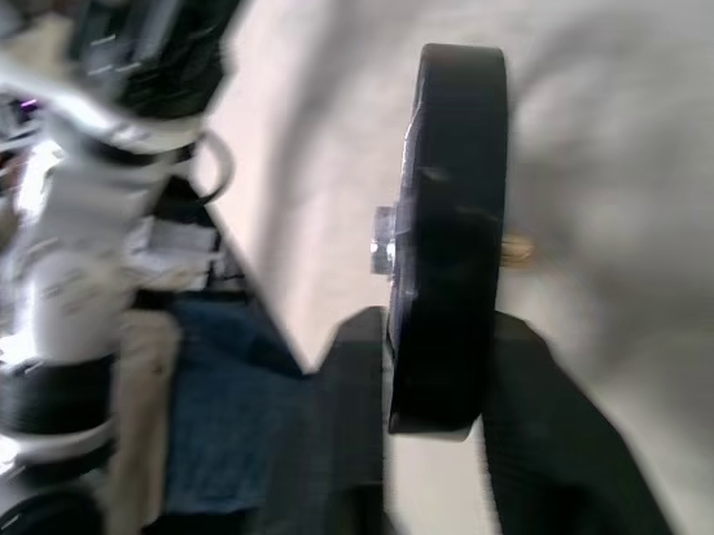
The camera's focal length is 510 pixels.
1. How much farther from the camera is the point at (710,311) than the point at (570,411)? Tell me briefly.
About 4 centimeters further away.
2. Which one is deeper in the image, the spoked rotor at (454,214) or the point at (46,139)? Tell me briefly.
The point at (46,139).
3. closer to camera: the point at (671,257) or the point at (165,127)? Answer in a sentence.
The point at (671,257) is the nearer one.
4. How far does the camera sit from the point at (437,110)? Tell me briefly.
Looks like 8 centimeters.
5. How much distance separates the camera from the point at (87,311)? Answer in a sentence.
Its depth is about 26 centimeters.
